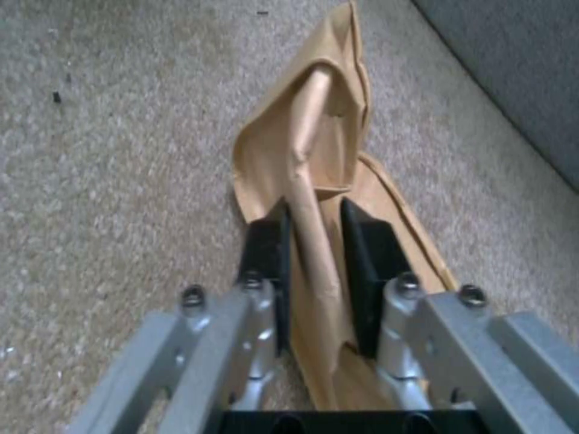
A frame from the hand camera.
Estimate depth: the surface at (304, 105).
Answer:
Looks like 12.3 centimeters.
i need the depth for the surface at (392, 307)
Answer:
It's roughly 8.3 centimeters from the lens.
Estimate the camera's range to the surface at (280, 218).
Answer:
Around 11.6 centimeters.
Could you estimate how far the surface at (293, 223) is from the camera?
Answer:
The surface at (293, 223) sits about 12.2 centimeters away.
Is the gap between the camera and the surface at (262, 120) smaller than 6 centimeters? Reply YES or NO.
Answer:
NO.
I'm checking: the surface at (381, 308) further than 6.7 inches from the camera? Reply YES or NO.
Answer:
NO.
